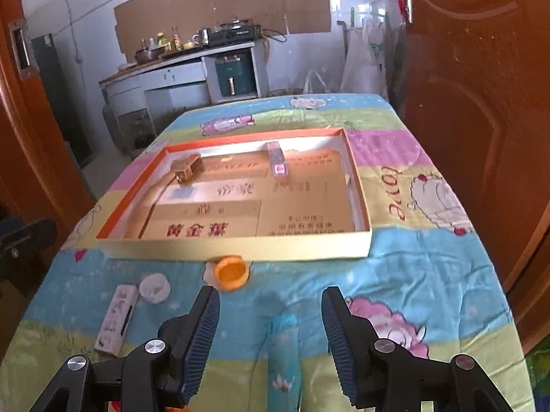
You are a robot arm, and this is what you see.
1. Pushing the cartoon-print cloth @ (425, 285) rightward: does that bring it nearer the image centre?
No
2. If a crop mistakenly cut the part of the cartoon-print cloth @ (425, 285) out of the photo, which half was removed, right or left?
Right
